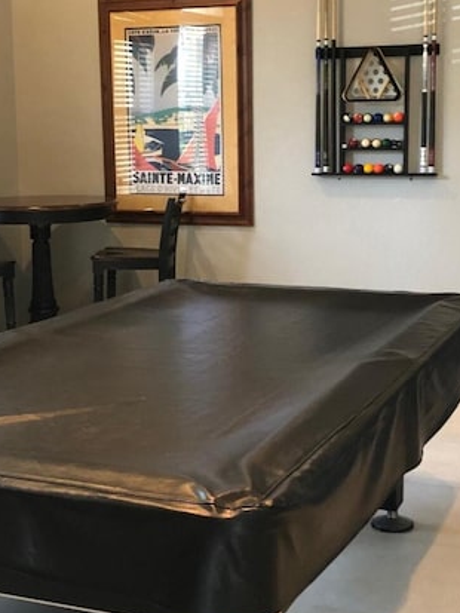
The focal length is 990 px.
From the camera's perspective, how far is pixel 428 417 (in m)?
2.38

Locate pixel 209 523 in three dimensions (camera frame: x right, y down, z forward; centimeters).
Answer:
(-3, 32, 150)

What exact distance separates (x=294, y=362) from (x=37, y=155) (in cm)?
353

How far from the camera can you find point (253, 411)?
2.05m

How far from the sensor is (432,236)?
4.84 meters

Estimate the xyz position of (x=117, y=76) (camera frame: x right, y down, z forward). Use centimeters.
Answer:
(-60, -124, 534)

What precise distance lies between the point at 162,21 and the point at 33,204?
3.99 ft

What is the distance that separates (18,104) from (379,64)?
210cm

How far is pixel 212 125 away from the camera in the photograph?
5174mm

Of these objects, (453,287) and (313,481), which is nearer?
(313,481)

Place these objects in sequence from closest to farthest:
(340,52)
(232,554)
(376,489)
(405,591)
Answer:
(232,554) → (376,489) → (405,591) → (340,52)

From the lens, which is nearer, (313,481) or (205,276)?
(313,481)

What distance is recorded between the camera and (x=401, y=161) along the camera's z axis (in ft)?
15.7

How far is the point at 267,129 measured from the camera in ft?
16.6

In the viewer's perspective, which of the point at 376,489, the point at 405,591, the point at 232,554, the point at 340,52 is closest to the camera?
the point at 232,554

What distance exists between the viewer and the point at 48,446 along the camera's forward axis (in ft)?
6.05

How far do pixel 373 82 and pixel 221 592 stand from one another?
12.0ft

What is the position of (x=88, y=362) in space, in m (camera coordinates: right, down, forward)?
(-0.36, 0.14, 2.53)

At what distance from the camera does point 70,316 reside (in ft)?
9.83

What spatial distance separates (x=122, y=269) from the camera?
5.10m

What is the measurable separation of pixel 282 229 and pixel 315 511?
357cm

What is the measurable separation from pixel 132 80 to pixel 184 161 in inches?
20.6

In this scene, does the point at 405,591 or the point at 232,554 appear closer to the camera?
the point at 232,554
